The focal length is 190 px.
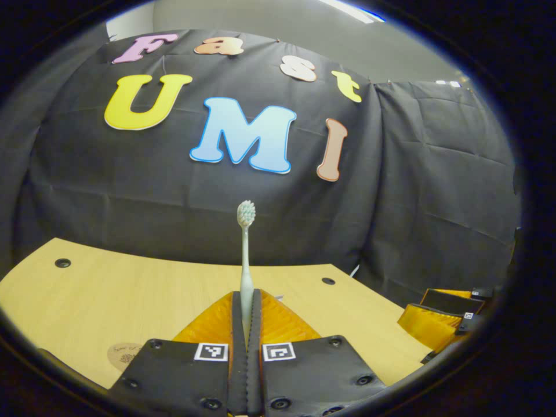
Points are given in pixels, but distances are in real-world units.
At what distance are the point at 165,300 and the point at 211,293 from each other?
142mm

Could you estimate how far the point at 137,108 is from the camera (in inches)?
19.67

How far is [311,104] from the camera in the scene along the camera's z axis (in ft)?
2.894

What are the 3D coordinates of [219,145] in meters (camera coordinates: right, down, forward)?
(-0.240, -0.305, 0.717)

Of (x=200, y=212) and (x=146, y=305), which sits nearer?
(x=146, y=305)

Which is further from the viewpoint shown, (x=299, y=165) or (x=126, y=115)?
(x=299, y=165)

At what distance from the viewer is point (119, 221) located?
0.536 m

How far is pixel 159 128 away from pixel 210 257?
67.6 centimetres

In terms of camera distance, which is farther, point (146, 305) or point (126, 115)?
point (126, 115)

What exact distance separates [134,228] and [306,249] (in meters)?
0.871

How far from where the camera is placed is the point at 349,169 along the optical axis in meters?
1.043

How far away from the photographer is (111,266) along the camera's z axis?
1.270 feet

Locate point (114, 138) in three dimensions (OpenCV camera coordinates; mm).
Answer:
(-641, -337, 477)

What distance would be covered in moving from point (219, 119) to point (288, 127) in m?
0.343

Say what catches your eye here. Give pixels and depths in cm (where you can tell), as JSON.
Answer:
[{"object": "pale toothbrush", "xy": [246, 243]}, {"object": "wooden desk", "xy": [135, 284], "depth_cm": 36.6}]

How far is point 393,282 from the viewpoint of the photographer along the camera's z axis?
2.876ft

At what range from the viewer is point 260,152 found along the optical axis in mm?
800

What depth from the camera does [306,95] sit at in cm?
86.5
